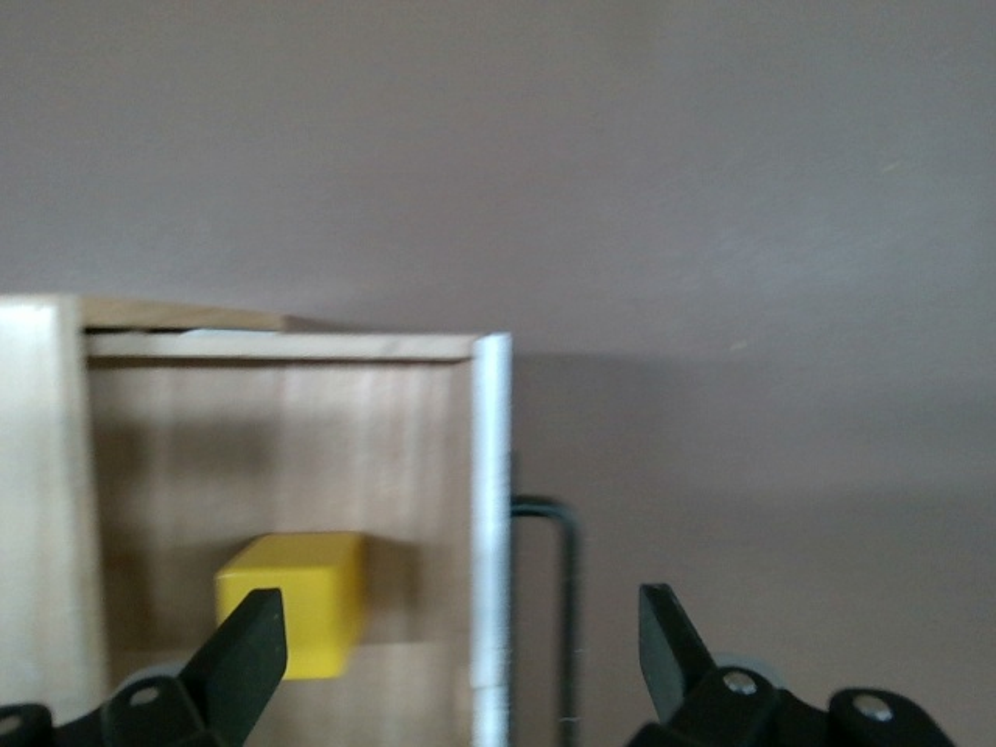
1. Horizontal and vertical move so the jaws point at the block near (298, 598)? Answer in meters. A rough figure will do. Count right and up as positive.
(-0.07, -0.04)
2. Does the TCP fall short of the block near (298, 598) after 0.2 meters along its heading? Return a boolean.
False
